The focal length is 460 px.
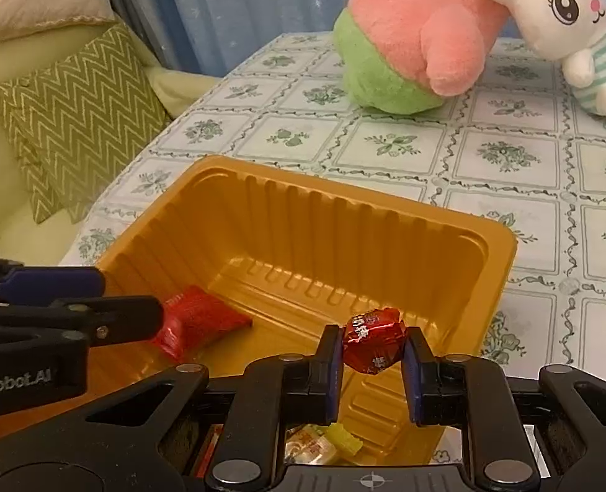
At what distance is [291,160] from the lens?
1.327 feet

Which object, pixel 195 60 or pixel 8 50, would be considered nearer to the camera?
pixel 8 50

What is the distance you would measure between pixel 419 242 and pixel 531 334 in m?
0.086

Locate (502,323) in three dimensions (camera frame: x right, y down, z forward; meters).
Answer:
(0.114, 0.046, 0.249)

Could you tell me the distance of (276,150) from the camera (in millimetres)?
421

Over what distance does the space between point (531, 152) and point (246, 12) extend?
88.2 centimetres

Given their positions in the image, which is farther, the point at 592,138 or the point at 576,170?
the point at 592,138

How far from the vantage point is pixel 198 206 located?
307 millimetres

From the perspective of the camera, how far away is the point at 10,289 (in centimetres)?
17.7

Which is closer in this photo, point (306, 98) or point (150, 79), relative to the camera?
point (306, 98)

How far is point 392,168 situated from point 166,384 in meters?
0.311

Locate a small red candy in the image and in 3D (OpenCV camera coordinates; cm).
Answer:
[373, 344], at (2.0, 2.8, 13.1)

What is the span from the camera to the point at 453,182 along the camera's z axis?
1.114 ft

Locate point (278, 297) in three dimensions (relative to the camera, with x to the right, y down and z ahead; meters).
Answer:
(-0.016, 0.033, 0.301)

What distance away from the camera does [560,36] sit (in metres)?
0.321

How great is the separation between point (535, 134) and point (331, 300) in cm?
24.1

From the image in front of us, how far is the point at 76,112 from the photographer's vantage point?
99.1 cm

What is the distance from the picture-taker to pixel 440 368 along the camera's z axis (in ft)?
0.328
